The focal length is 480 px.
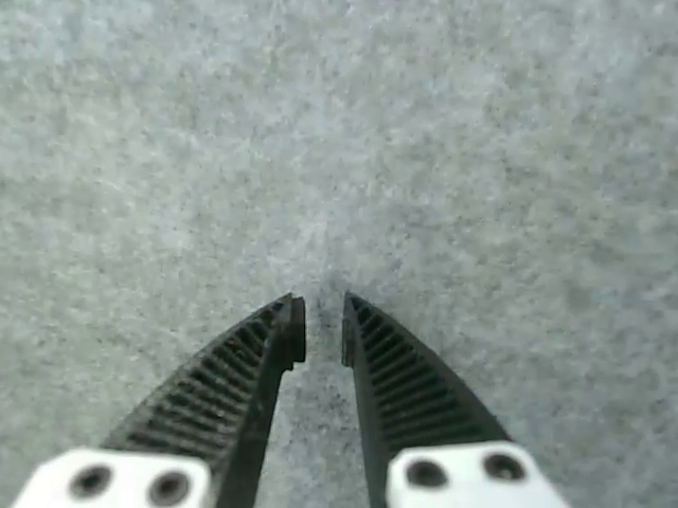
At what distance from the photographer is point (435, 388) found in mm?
96

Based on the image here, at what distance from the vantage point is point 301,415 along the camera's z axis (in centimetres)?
13.4

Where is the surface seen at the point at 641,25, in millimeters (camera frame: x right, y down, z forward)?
(71, -51, 111)

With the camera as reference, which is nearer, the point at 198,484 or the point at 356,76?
the point at 198,484

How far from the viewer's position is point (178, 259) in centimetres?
13.2

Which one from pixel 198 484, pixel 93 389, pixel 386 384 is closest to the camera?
pixel 198 484

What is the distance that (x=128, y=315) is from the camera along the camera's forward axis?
13.6 cm

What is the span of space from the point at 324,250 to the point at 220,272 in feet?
0.096

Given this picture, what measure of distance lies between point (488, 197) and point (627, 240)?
0.034 metres

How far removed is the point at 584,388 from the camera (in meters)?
0.123

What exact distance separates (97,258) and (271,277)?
5.0 centimetres

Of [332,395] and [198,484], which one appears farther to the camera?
[332,395]

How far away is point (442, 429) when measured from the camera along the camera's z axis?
86 mm

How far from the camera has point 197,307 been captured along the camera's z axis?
13.3 centimetres

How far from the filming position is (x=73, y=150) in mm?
132

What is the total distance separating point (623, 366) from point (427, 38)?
95 mm

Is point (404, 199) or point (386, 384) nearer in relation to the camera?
point (386, 384)

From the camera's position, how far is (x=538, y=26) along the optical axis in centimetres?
11.3

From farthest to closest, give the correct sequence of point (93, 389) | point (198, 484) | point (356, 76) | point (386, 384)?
1. point (93, 389)
2. point (356, 76)
3. point (386, 384)
4. point (198, 484)

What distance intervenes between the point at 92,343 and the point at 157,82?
7.5 centimetres

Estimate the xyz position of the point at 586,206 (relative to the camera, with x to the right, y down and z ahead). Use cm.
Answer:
(6.1, -1.0, 11.7)

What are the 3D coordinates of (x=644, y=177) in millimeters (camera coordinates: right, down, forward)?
(74, -17, 115)

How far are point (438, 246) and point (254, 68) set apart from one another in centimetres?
6.5
